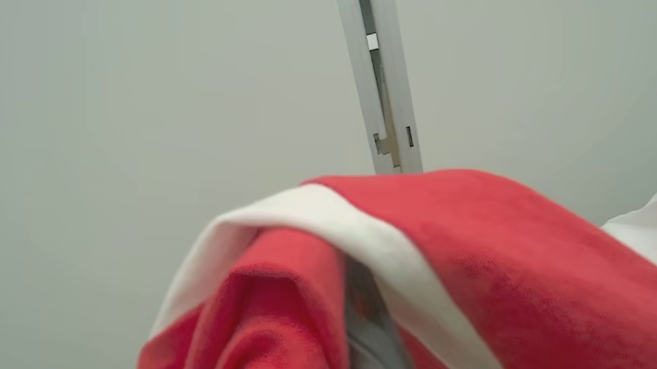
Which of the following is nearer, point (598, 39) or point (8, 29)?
point (8, 29)

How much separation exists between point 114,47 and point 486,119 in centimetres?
60.8

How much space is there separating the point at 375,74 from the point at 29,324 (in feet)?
2.443

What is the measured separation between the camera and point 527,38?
2.486ft

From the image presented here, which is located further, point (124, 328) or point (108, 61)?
point (124, 328)

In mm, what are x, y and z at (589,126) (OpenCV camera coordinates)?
(454, -100, 800)

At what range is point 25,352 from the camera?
76.7cm

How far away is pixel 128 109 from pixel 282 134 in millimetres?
246

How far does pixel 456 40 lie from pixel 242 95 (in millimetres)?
354

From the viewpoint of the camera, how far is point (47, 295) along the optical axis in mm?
753

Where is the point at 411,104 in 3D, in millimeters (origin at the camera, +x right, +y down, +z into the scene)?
(138, -131, 765)

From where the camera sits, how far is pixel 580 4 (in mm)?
754

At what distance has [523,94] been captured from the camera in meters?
0.777

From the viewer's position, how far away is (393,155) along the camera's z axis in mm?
785

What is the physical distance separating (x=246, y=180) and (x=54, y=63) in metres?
0.341

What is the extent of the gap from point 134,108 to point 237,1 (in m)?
0.231

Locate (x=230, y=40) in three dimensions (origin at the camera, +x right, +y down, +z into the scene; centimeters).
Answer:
(-15.1, -22.3, 71.4)

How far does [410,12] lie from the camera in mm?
732

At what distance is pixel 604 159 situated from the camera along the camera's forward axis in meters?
0.816

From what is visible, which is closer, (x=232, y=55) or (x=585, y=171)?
(x=232, y=55)

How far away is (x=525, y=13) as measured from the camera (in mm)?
749
